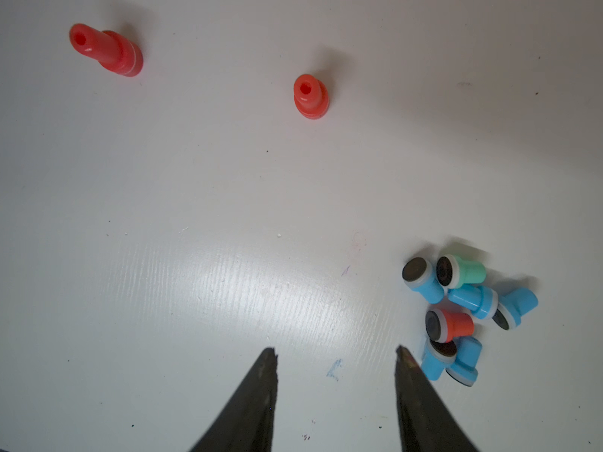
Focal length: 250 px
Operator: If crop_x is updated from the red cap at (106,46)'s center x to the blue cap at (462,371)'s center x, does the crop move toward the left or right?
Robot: right
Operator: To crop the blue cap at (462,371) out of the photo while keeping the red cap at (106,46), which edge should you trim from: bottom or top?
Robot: bottom
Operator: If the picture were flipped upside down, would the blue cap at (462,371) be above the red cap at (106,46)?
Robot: yes
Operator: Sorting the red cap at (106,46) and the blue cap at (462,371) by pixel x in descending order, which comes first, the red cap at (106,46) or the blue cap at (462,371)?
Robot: the blue cap
